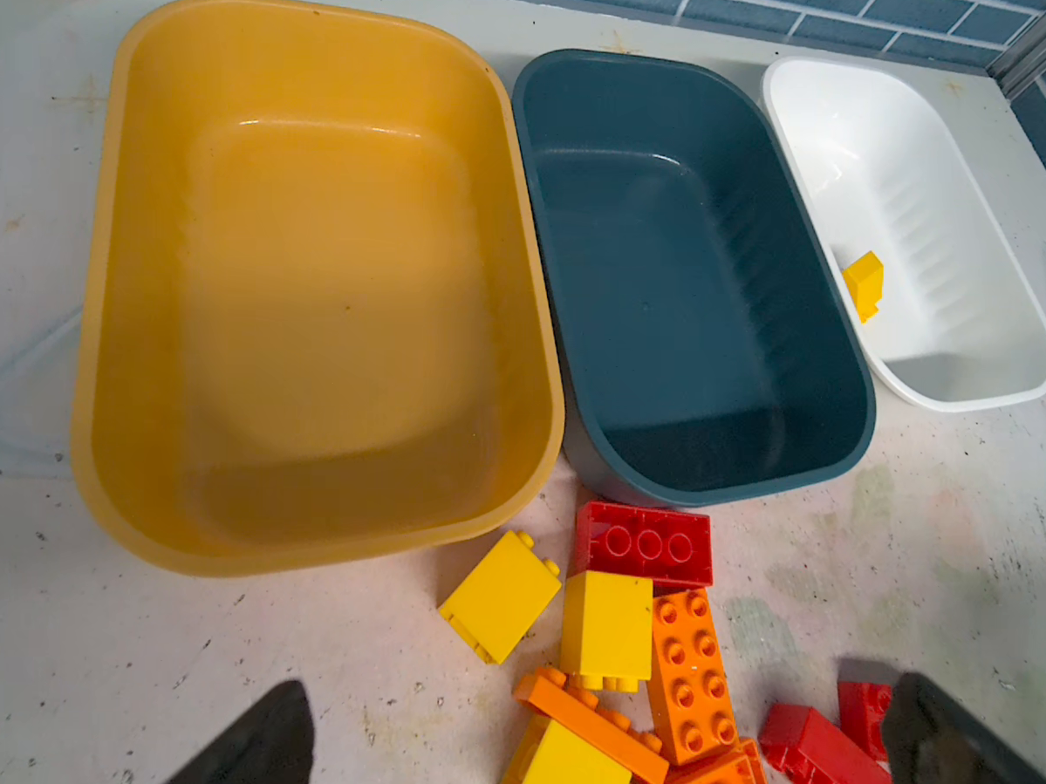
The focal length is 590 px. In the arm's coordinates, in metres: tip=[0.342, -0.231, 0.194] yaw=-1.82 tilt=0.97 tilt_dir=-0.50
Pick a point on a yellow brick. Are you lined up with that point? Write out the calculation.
Yellow brick: at (510, 585)
Going straight down, the gripper lands at: (441, 687)
Offset right in the image ~ 0.020 m
Offset up in the image ~ 0.035 m
Image right, in the arm's axes = (cos(yaw), sin(yaw)) = (cos(-1.82), sin(-1.82)) = (-0.247, -0.969)
Image up, in the arm's axes = (-sin(yaw), cos(yaw)) = (0.969, -0.247)
Move = offset right * image right + offset up * image up = 0.020 * (-0.247, -0.969) + 0.035 * (0.969, -0.247) = (0.029, -0.028) m
Goal = tip + move = (0.342, -0.231) + (0.029, -0.028) = (0.371, -0.259) m
Distance to move = sqrt(0.029**2 + (-0.028)**2) = 0.040 m
Lined up (within 0.02 m)? 0.040 >= 0.02, so no
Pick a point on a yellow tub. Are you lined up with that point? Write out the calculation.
Yellow tub: at (318, 411)
Going straight down, the gripper lands at: (441, 687)
Offset right in the image ~ -0.067 m
Offset up in the image ~ 0.106 m
Image right, in the arm's axes = (cos(yaw), sin(yaw)) = (cos(-1.82), sin(-1.82)) = (-0.247, -0.969)
Image up, in the arm's axes = (-sin(yaw), cos(yaw)) = (0.969, -0.247)
Move = offset right * image right + offset up * image up = -0.067 * (-0.247, -0.969) + 0.106 * (0.969, -0.247) = (0.119, 0.039) m
Goal = tip + move = (0.342, -0.231) + (0.119, 0.039) = (0.461, -0.192) m
Distance to move = sqrt(0.119**2 + 0.039**2) = 0.125 m
Lined up (within 0.02 m)? 0.125 >= 0.02, so no
